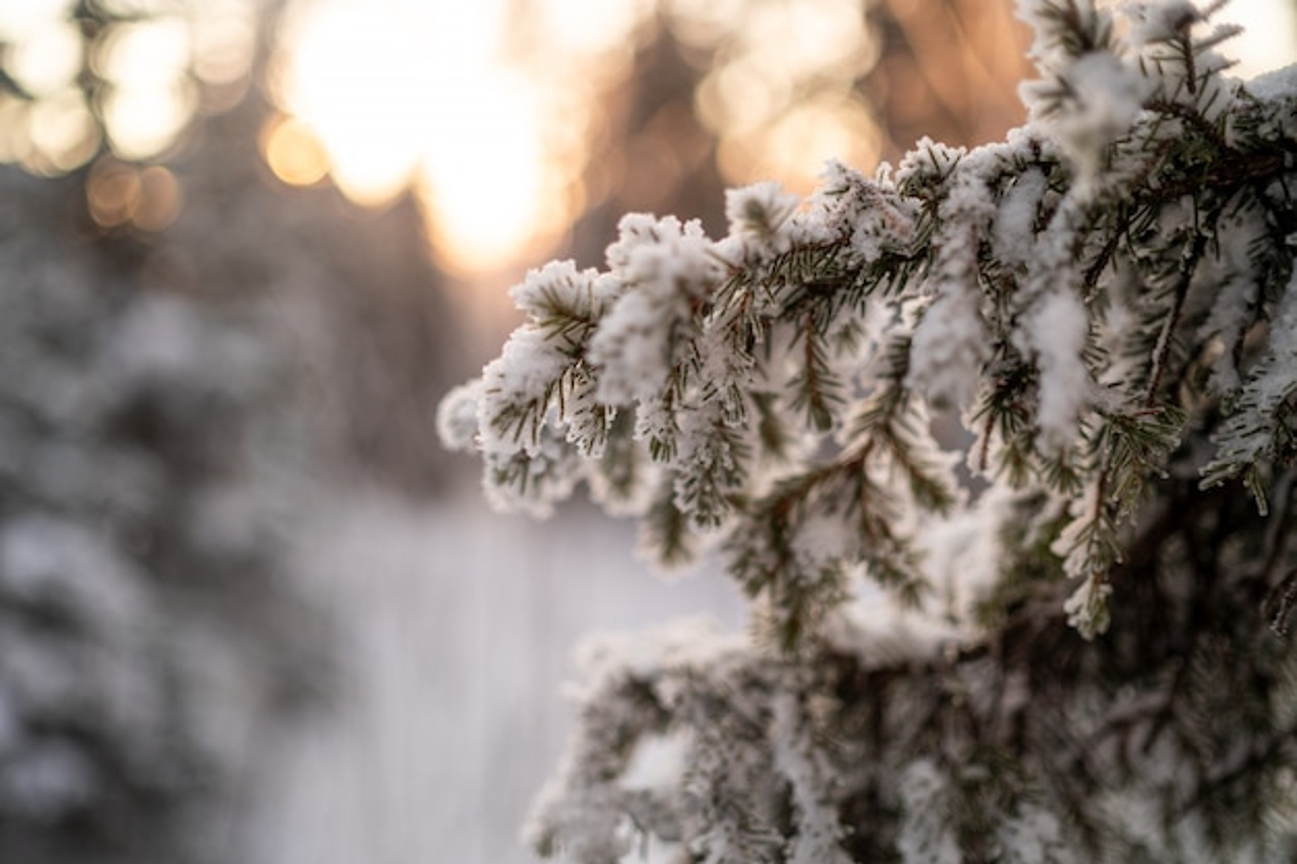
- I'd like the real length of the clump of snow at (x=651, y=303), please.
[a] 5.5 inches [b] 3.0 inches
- [b] 3.0 inches
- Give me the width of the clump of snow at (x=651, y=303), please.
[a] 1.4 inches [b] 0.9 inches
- [a] 1.4 inches
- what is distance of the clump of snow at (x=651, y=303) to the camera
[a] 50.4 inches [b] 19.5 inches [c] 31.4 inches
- [b] 19.5 inches
